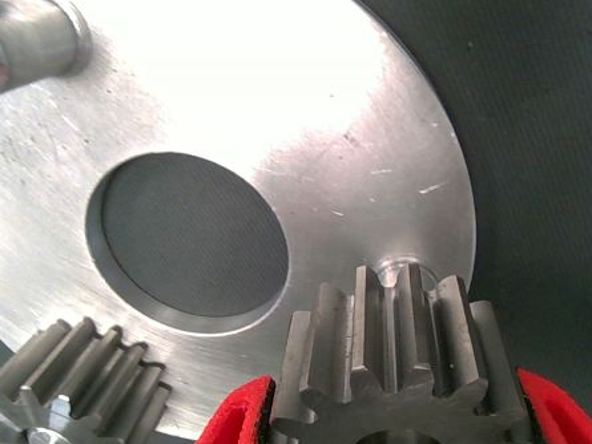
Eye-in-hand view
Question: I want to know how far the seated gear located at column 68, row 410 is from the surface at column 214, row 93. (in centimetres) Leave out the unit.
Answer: 7.8

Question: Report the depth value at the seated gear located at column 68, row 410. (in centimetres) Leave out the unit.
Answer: 11.8

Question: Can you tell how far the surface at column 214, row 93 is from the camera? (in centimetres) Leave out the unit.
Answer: 10.9

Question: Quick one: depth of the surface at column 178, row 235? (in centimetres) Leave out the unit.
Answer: 13.1

